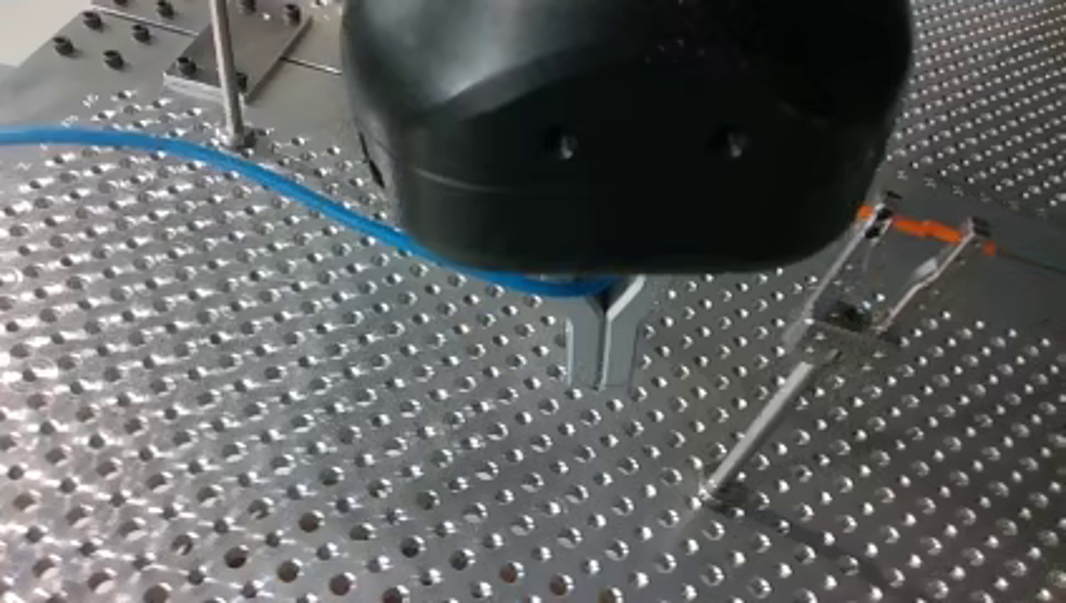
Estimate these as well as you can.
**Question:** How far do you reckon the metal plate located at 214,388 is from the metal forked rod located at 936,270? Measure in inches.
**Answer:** 10.9

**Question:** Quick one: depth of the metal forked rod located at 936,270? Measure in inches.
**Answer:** 8.6

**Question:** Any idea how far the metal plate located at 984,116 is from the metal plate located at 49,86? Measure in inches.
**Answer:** 25.0

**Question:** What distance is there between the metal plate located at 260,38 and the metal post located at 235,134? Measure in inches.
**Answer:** 3.8

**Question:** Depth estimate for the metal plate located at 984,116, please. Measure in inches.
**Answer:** 23.1

